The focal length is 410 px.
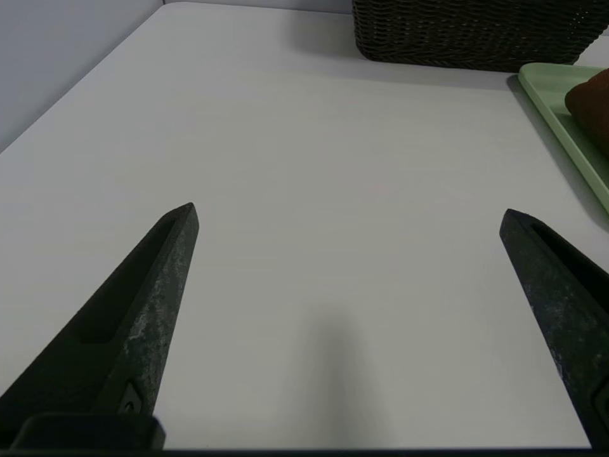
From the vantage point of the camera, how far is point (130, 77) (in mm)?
395

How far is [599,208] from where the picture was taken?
0.905 feet

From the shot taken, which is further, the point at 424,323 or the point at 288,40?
the point at 288,40

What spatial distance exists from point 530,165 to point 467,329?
17.4cm

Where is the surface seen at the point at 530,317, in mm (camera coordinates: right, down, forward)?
(119, 47, 210)

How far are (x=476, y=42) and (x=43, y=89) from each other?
0.407 meters

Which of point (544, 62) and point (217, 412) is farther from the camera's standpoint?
point (544, 62)

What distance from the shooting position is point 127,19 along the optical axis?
47.8 cm

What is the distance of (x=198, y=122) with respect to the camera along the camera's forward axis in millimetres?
340

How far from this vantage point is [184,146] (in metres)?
0.313

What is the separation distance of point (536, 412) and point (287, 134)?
0.249 m

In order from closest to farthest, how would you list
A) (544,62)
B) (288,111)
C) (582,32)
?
(288,111)
(582,32)
(544,62)

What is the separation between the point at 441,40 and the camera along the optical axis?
413 mm

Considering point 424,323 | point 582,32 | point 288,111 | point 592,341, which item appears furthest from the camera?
point 582,32

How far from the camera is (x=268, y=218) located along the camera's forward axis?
0.260 metres

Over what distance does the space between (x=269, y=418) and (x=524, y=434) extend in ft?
0.354

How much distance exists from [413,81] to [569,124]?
0.149 meters

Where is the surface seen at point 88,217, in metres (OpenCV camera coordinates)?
(-0.133, -0.007, 0.255)

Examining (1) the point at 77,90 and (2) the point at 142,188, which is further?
(1) the point at 77,90

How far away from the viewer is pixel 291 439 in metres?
0.165

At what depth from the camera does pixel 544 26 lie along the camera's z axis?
1.274 feet

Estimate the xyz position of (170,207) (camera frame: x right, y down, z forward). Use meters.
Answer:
(-0.085, -0.013, 0.264)

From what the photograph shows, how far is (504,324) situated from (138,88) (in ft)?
1.172
